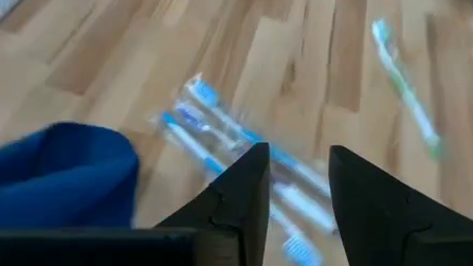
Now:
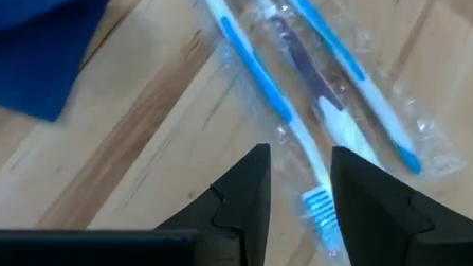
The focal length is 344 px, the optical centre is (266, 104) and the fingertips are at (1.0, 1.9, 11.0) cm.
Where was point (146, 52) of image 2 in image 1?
[168, 191]
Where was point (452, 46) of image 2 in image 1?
[343, 127]
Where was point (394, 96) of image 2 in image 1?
[320, 168]
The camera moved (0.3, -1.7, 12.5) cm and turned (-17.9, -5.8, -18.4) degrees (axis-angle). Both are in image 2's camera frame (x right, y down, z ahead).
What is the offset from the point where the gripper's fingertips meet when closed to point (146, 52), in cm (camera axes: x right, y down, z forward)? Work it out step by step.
In image 1: (168, 191)
Lens distortion: small
With the camera's turn undone = (168, 191) rotated by (17.9, 5.8, 18.4) degrees = (201, 54)
Disparity in x = 201 - 146 = 55 px
Pixels from centre = 201 - 266 = -65 px
Depth = (focal length × move right - pixels from centre × move ahead) / disparity = (344 × 0.3 - (-65) × 12.5) / 55 = (103.2 - (-812.5)) / 55 = 915.7 / 55 = 16.6 cm
Right of the camera = (x - centre x) × depth / focal length = (146 - 266) × 16.6 / 344 = -5.8 cm
Down from the camera = (y - centre y) × depth / focal length = (52 - 104) × 16.6 / 344 = -2.5 cm
From the fingertips = (right, down, depth) - fingertips = (-5.8, -2.5, 16.6) - (1.0, 1.9, 11.0) = (-6.8, -4.4, 5.6) cm
Between the fingers? no
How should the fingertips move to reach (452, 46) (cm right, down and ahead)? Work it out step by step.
In image 1: (343, 127)
Lens distortion: small
With the camera's turn undone = (343, 127) rotated by (17.9, 5.8, 18.4) degrees = (388, 49)
Disparity in x = 388 - 452 = -64 px
Pixels from centre = 388 - 266 = 122 px
Depth = (focal length × move right - pixels from centre × move ahead) / disparity = (344 × 0.3 - 122 × 12.5) / (-64) = (103.2 - 1525) / (-64) = -1421.8 / (-64) = 22.2 cm
Right of the camera = (x - centre x) × depth / focal length = (452 - 266) × 22.2 / 344 = 12.0 cm
Down from the camera = (y - centre y) × depth / focal length = (46 - 104) × 22.2 / 344 = -3.7 cm
From the fingertips = (right, down, depth) - fingertips = (12.0, -3.7, 22.2) - (1.0, 1.9, 11.0) = (11.0, -5.6, 11.2) cm
Between the fingers? no
